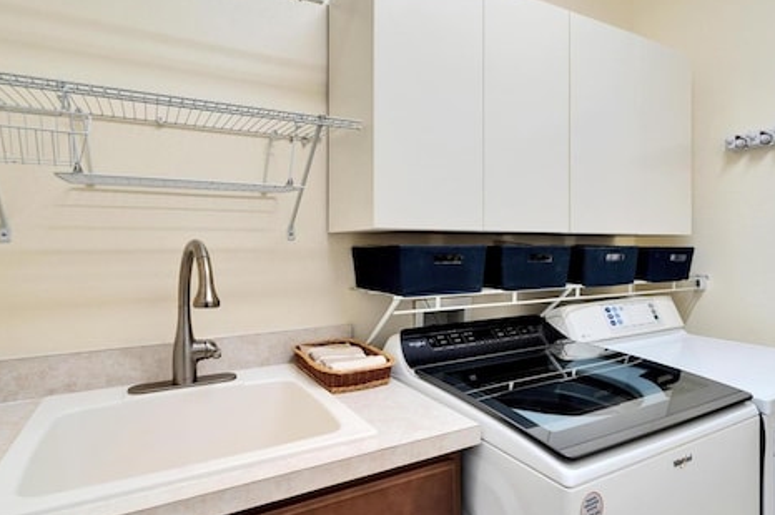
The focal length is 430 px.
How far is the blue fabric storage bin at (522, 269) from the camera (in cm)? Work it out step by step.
Endpoints: (485, 266), (569, 268)
True size: about 29.9 cm
Apparent size = sqrt((569 - 485)^2 + (268 - 266)^2) = 84 px
Depth = focal length * true size / apparent size = 430 * 29.9 / 84 = 153.1 cm
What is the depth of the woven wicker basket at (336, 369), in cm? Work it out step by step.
Endpoints: (299, 368), (392, 359)
True size: about 27.3 cm
Apparent size = sqrt((392 - 299)^2 + (368 - 359)^2) = 93 px
Depth = focal length * true size / apparent size = 430 * 27.3 / 93 = 126.2 cm
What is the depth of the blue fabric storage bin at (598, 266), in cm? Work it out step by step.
Endpoints: (569, 265), (636, 267)
True size: about 26.6 cm
Apparent size = sqrt((636 - 569)^2 + (267 - 265)^2) = 67 px
Depth = focal length * true size / apparent size = 430 * 26.6 / 67 = 170.7 cm
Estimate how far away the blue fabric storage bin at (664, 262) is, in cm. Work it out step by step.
Endpoints: (636, 264), (692, 263)
True size: about 24.8 cm
Apparent size = sqrt((692 - 636)^2 + (264 - 263)^2) = 56 px
Depth = focal length * true size / apparent size = 430 * 24.8 / 56 = 190.4 cm
